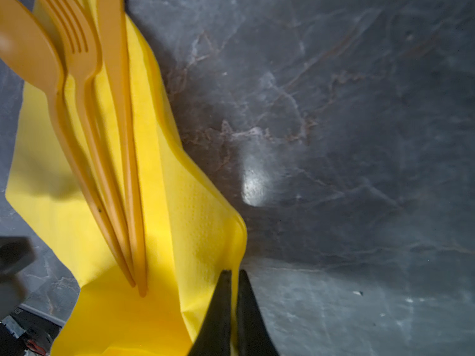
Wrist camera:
Operator: how far left right up down to get on the spoon handle at <58, 114>
Report lengths in cm. Count right and up as positive.
Robot: -10, 6
Operator: How much lateral travel brings the tool tip in line with the fork at <75, 27>, in cm? Count right as positive.
Robot: -7
Operator: Find the distance between the spoon handle at <58, 114> and the camera. Report lengths in cm.
Robot: 12
Operator: Along the gripper's pointing direction, would the fork at <75, 27> lie beyond a 9.7 centimetres advance?
Robot: no
